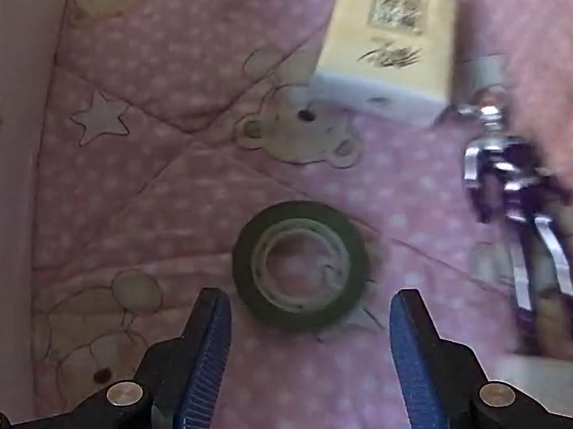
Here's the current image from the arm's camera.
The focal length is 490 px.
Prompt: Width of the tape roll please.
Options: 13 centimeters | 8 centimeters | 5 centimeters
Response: 5 centimeters

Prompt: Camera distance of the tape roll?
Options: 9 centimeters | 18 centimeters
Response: 18 centimeters

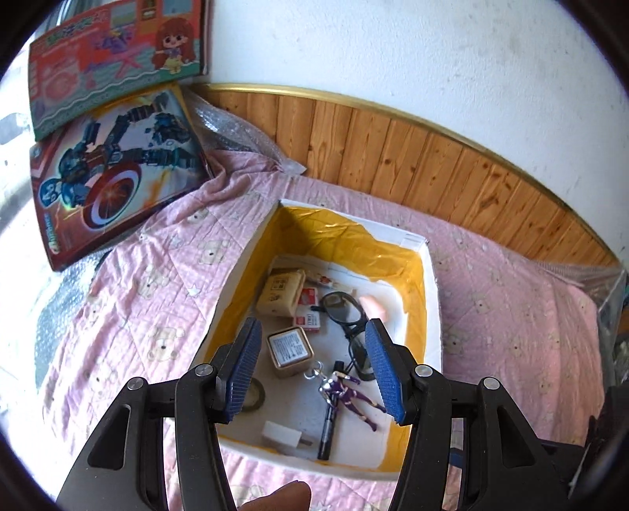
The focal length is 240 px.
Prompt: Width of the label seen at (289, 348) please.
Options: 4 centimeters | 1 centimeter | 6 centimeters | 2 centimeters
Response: 4 centimeters

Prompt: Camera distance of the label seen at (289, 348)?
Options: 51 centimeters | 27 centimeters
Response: 27 centimeters

